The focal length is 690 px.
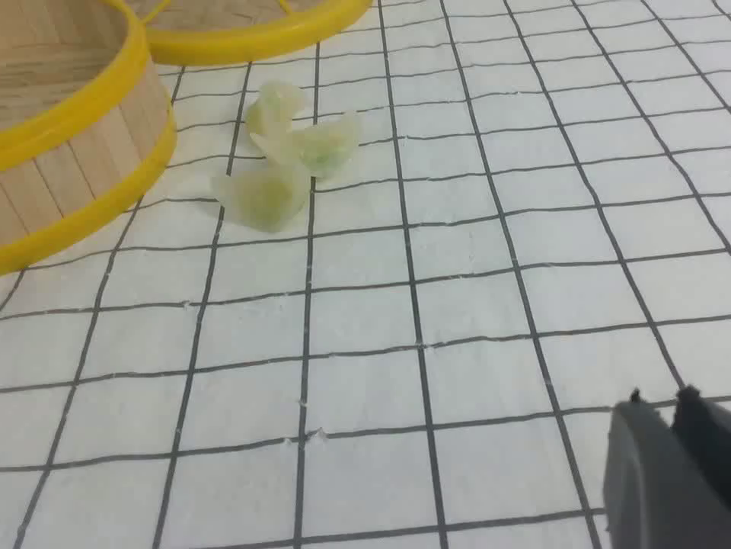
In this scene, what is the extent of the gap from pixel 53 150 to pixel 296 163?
11.6cm

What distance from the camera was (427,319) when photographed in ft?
0.97

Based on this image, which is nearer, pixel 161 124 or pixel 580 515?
pixel 580 515

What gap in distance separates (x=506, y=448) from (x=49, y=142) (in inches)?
9.84

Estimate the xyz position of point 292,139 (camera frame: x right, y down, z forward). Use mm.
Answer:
(-39, -73, 376)

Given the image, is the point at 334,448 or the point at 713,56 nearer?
the point at 334,448

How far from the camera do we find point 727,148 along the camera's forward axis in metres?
0.36

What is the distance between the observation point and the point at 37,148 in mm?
329

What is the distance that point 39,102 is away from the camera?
41.8 centimetres

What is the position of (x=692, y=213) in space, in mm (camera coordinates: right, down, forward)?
(156, -29, 326)

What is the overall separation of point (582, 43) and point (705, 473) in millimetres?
433

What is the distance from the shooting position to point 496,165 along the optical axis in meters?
0.37

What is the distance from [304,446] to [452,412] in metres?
0.06

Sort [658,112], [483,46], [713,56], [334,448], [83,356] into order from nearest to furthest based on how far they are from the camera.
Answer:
[334,448], [83,356], [658,112], [713,56], [483,46]

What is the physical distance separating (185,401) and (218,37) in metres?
0.31

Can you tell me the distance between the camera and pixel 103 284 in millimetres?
334

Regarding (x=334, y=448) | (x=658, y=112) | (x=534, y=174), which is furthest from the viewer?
(x=658, y=112)

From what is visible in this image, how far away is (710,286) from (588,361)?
0.07 meters

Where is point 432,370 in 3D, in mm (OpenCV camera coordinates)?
(27, 39, 274)

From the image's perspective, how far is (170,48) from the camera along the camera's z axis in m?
0.50

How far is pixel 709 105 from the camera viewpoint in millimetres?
393

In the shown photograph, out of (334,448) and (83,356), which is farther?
(83,356)

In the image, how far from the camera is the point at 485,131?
0.40 metres
